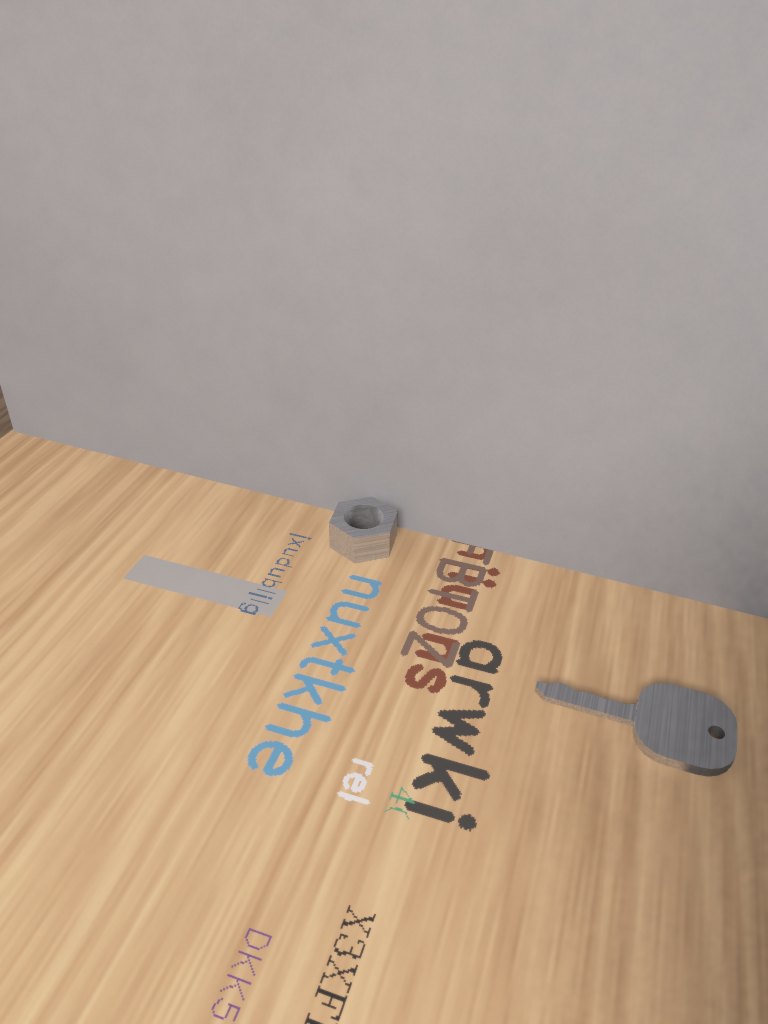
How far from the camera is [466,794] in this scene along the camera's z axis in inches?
7.41

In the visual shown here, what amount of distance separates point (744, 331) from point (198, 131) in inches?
5.79

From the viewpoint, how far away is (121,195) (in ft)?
0.768

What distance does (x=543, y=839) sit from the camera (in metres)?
0.180

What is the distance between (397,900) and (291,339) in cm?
15.3

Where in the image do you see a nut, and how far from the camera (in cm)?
(363,540), 24.7 cm

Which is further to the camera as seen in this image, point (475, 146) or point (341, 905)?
point (475, 146)

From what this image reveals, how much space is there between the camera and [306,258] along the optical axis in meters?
0.224

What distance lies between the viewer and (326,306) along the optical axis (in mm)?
231

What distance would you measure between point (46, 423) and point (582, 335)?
19.7 centimetres

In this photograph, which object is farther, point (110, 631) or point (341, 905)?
point (110, 631)

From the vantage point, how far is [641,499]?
0.229m

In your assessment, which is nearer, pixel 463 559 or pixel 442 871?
pixel 442 871

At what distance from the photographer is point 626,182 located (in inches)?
7.29

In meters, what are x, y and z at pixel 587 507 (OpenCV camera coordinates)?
(0.059, -0.001, 0.237)

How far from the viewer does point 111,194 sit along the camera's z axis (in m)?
0.235

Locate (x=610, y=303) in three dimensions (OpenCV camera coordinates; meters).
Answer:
(0.056, -0.051, 0.202)

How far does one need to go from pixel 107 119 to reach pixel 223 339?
0.066 m
